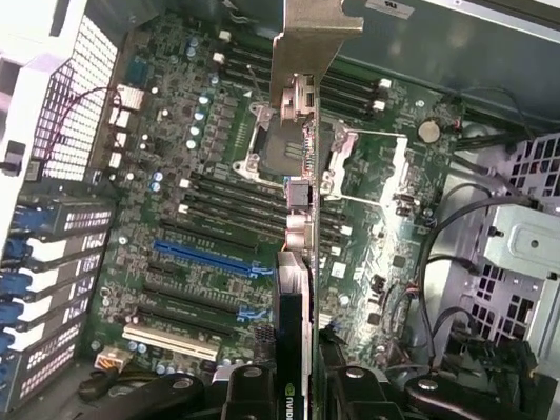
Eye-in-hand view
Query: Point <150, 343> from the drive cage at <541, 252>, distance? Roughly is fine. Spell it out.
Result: three hundred thirty-one millimetres
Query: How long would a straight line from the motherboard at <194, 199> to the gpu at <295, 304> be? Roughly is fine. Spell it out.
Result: two hundred fifty-six millimetres
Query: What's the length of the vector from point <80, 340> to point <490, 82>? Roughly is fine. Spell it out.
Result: four hundred twenty-one millimetres
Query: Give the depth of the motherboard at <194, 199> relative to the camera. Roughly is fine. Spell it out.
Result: three hundred seventy millimetres
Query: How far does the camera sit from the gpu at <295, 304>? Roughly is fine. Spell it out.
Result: one hundred thirty-one millimetres
